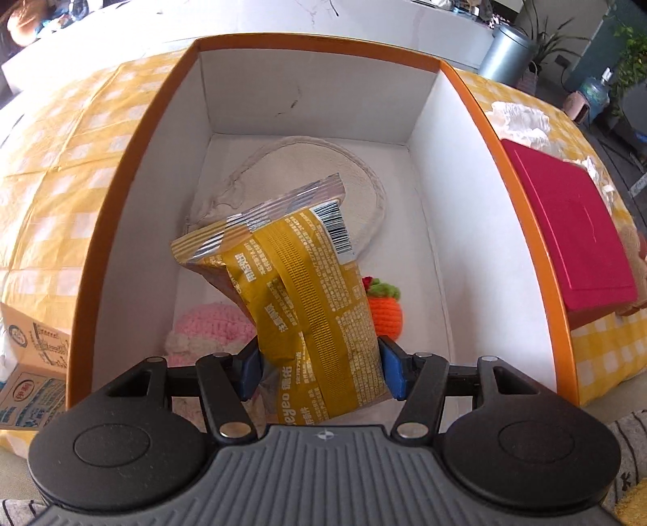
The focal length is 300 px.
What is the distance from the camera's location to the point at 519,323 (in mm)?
135

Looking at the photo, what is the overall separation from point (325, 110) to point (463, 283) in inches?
7.64

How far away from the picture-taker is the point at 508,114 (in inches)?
12.32

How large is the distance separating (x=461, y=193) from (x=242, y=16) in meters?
1.581

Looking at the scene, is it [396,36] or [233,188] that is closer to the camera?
[233,188]

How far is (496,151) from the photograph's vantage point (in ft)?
0.501

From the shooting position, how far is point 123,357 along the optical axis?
0.119 metres

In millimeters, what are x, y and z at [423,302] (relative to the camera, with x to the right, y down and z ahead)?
(79, 26, 233)

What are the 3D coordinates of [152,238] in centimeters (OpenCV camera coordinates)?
(-10.4, -1.9, 16.1)

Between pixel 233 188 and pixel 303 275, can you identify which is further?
pixel 233 188

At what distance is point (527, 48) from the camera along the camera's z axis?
38.90 inches

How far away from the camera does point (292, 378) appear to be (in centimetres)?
11.8

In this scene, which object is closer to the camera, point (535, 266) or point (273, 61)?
point (535, 266)

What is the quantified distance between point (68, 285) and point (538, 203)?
1.178ft

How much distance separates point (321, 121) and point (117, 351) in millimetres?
254

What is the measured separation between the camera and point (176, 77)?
6.29 inches

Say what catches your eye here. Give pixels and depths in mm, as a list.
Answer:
- snack bag (299, 291): 114 mm
- box (316, 85): 229 mm

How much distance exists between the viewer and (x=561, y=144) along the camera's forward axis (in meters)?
0.411
